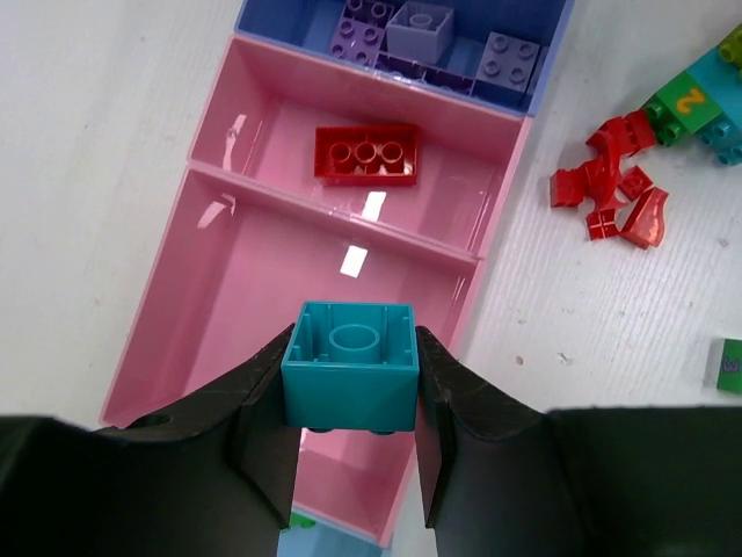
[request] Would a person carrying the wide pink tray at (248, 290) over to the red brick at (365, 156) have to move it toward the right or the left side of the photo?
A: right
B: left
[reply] A
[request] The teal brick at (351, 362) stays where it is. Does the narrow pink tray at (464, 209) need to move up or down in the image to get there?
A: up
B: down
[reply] B
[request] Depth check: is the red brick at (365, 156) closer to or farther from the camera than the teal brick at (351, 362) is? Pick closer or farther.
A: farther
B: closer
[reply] A
